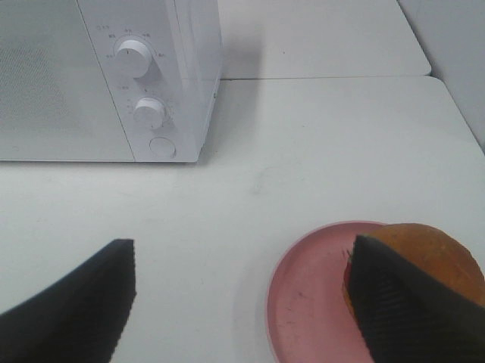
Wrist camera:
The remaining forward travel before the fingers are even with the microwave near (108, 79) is 36.4 cm.
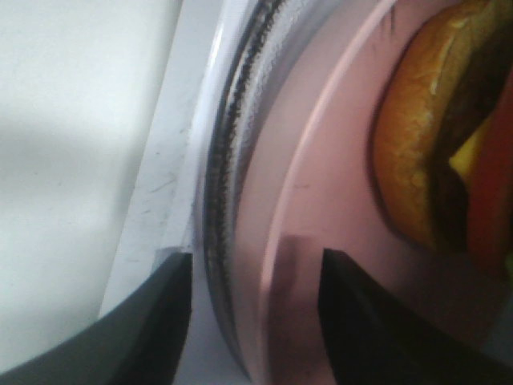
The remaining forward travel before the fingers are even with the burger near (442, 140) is 3.2 cm.
